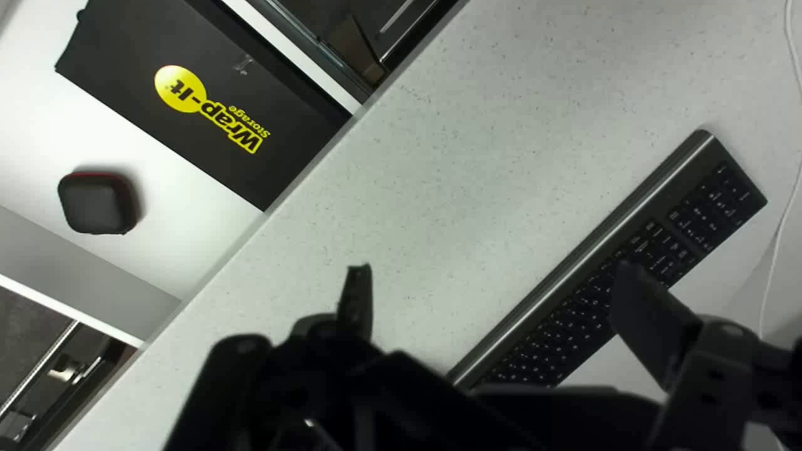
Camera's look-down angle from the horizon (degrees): 57
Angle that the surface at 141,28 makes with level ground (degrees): 18
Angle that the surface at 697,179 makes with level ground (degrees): 0
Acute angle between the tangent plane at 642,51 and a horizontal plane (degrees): 0
